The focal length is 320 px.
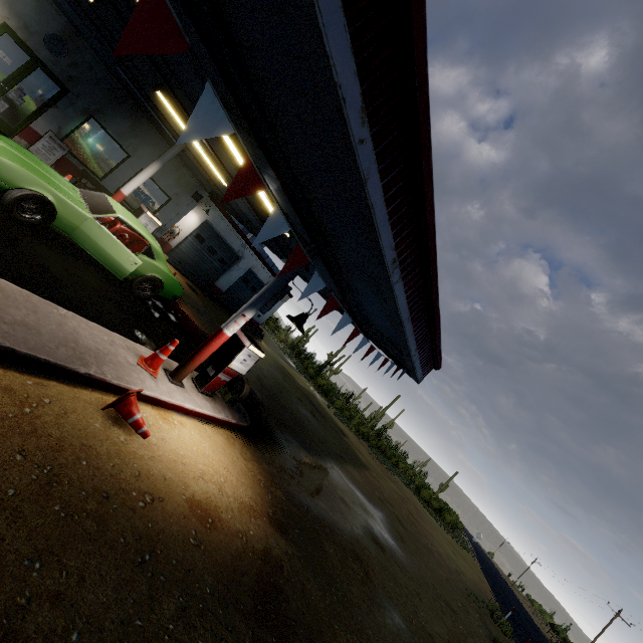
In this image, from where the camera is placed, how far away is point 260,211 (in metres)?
9.34

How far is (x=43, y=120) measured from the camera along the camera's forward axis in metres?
10.9

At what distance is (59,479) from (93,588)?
1042 millimetres

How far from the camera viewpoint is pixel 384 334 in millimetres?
8758

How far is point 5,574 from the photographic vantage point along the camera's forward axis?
7.16 ft

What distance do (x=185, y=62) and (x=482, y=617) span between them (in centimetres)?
2124

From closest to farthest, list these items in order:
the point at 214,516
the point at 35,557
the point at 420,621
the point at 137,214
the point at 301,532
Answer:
the point at 35,557 → the point at 214,516 → the point at 301,532 → the point at 420,621 → the point at 137,214

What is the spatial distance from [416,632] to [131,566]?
696 cm

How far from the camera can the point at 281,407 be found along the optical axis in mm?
13414

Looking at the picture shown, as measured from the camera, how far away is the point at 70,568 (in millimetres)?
2510

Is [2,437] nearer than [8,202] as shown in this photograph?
Yes

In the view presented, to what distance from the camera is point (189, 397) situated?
6324mm

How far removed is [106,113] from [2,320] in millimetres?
11839

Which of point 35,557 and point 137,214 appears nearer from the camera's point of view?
point 35,557

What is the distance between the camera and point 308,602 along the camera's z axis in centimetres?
457

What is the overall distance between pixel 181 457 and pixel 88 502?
184 cm

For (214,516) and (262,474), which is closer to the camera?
(214,516)

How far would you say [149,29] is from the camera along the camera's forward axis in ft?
5.71

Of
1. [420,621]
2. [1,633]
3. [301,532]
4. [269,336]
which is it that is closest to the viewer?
[1,633]

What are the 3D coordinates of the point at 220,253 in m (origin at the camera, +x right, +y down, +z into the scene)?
(-6.11, -4.11, 19.47)

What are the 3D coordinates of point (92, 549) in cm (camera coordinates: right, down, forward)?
(-197, 196, 277)

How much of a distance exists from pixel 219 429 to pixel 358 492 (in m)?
8.49

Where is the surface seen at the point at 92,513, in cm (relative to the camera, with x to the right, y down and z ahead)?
(-215, 181, 302)
